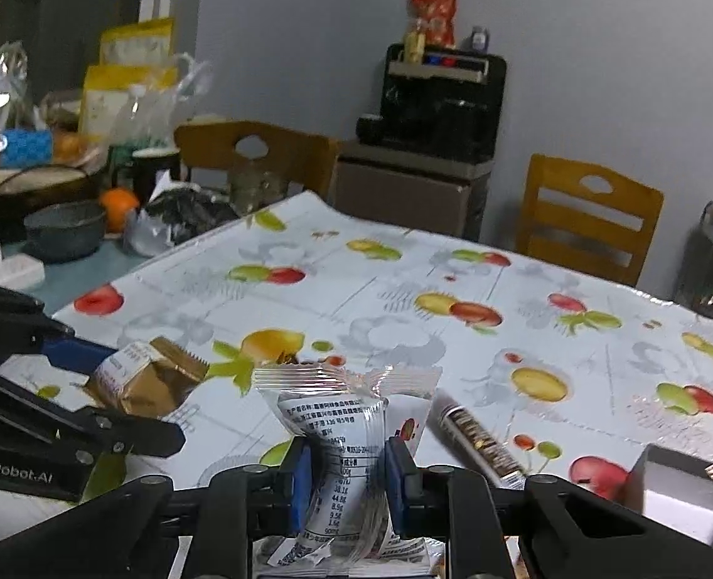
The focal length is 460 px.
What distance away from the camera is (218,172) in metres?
0.989

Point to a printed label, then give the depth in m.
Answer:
(346,408), 0.130 m

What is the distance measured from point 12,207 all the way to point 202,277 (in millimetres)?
341

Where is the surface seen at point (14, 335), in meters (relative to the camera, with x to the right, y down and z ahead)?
(-0.168, 0.018, 0.184)

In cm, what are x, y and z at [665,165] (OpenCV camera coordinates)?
(98.3, -42.3, 122.4)

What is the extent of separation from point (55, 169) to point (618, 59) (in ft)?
5.029

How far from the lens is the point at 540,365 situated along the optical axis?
42.9 cm

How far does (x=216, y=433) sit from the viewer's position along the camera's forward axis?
301 mm

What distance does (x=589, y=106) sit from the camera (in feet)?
4.233

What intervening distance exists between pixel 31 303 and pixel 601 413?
1.406 ft

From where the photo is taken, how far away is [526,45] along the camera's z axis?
131.5 cm

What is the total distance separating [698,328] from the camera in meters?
0.563

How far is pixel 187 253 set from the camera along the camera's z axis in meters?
0.577

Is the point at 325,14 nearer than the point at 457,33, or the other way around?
the point at 457,33

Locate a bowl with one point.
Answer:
(64, 226)

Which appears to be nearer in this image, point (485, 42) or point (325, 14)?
point (485, 42)

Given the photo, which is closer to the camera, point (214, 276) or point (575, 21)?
point (214, 276)

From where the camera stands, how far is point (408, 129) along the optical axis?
1474 mm

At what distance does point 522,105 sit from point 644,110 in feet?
1.345

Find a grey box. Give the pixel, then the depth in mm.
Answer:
(673, 484), 256 mm
